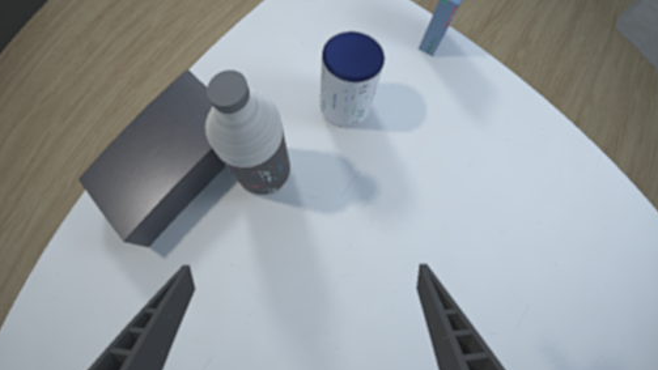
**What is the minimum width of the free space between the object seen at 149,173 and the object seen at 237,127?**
About 0.6 centimeters.

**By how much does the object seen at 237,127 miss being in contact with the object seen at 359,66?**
About 7.0 centimeters.

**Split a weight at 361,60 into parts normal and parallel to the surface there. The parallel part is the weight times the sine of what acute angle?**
About 0 degrees.

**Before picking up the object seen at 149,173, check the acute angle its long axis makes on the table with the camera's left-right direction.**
About 47 degrees.

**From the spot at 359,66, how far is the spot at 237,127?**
About 15.0 centimeters.

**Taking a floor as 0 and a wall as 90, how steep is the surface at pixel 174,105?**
About 0 degrees.

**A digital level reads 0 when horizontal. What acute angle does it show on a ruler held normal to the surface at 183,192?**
About 0 degrees.

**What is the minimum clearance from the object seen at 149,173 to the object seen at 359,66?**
About 9.7 centimeters.

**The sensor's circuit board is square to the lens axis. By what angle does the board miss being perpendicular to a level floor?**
About 75 degrees.

